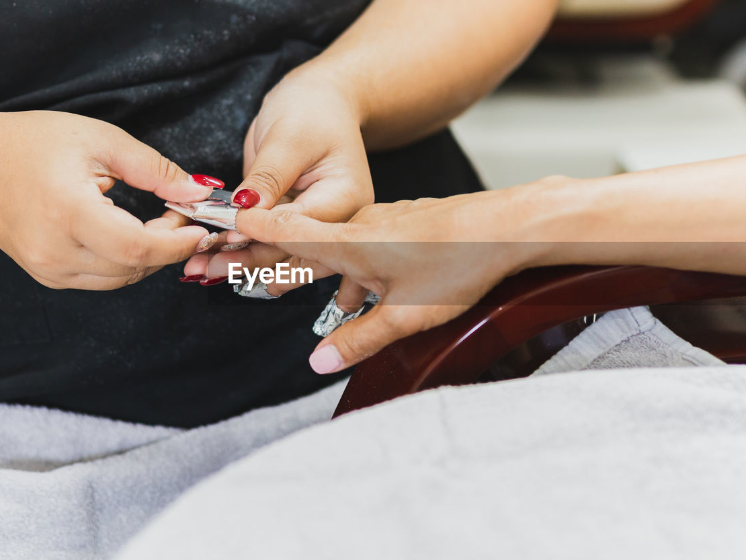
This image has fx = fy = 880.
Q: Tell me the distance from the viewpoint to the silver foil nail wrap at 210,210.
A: 48.3 centimetres
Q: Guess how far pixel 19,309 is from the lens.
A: 53.9 centimetres
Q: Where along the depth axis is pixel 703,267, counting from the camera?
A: 42.8 centimetres
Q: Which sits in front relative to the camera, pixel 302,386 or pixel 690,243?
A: pixel 690,243
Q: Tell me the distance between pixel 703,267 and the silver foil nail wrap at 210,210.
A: 25.6 centimetres
